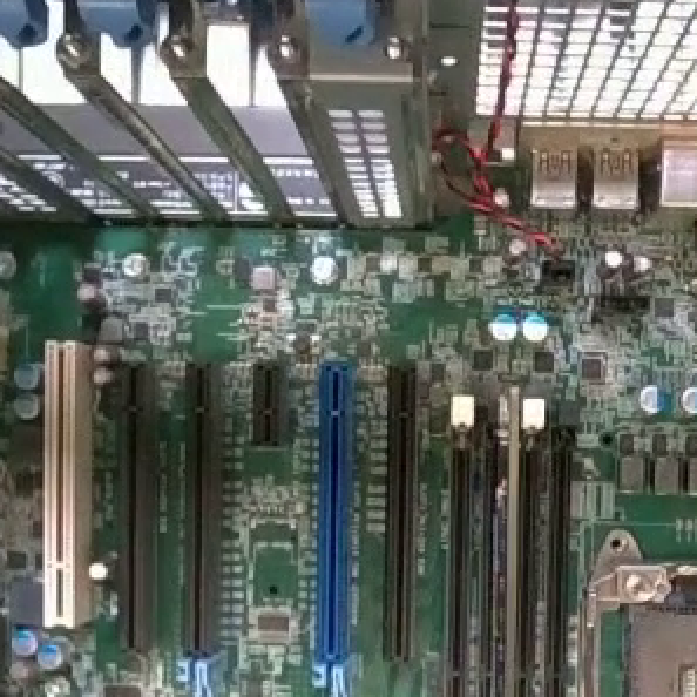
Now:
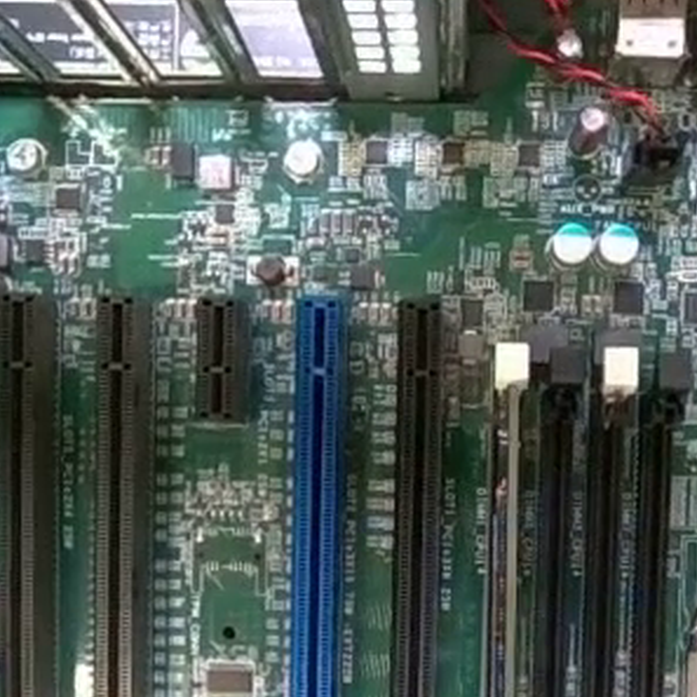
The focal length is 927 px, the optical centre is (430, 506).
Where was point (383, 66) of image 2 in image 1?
[377, 213]
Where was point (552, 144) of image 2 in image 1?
[492, 258]
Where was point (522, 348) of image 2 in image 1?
[469, 399]
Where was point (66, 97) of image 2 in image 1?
[161, 226]
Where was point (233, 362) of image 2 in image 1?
[278, 407]
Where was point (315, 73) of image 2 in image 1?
[331, 212]
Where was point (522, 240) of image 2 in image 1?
[472, 323]
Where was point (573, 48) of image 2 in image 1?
[503, 199]
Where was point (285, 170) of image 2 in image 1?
[311, 276]
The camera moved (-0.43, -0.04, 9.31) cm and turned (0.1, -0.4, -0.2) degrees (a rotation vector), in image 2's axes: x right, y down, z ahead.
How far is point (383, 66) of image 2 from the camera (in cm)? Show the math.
In image 1: (377, 213)
Lens distortion: small
With the camera's turn undone = (377, 213) rotated by (-0.1, 0.4, 0.2) degrees = (385, 215)
Parallax in y = 215 - 66 = 149 px
Pixels from centre = 215 - 506 = -291 px
Depth = (focal length * move down - pixels from centre * move ahead) / parallax = (927 * (-0.04) - (-291) * 9.31) / 149 = (-37.08 - (-2709.21)) / 149 = 2672.13 / 149 = 17.9 cm
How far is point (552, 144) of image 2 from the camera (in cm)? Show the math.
In image 1: (492, 258)
Lens distortion: small
With the camera's turn undone = (492, 258) rotated by (-0.1, 0.4, 0.2) degrees = (499, 260)
Parallax in y = 260 - 144 = 116 px
Pixels from centre = 260 - 506 = -246 px
Depth = (focal length * move down - pixels from centre * move ahead) / parallax = (927 * (-0.04) - (-246) * 9.31) / 116 = (-37.08 - (-2290.26)) / 116 = 2253.18 / 116 = 19.4 cm
